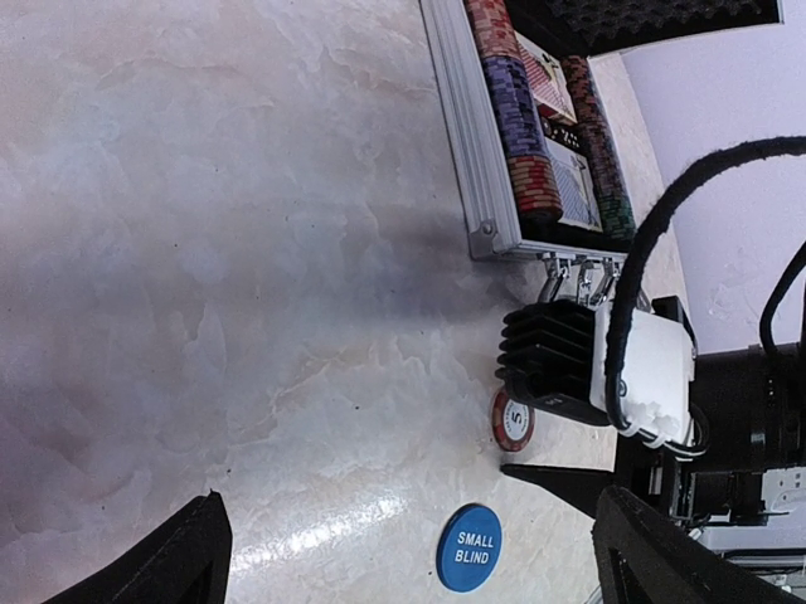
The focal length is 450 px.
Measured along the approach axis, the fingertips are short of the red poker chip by 12.9 centimetres.
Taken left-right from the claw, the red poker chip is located 6.2 centimetres right.
